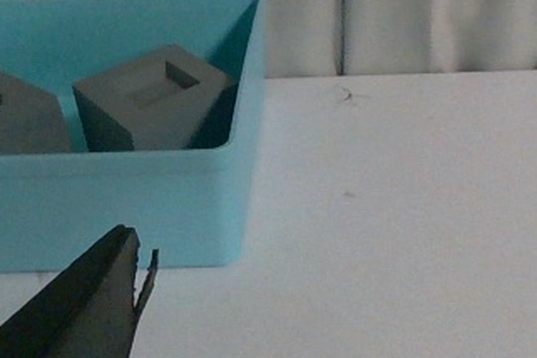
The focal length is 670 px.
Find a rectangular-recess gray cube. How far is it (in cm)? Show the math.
Pixel: (153, 102)
Edge pixels: (84, 133), (229, 76)
Size in the image = √((229 - 84)² + (133 - 76)²) = 156 px
Real size ≈ 12.0 cm
Depth = focal length × real size / size in the image = 670 × 12.0 / 156 = 51.5 cm
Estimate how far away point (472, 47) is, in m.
0.645
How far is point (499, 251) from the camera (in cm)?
45.0
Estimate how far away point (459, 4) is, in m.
0.614
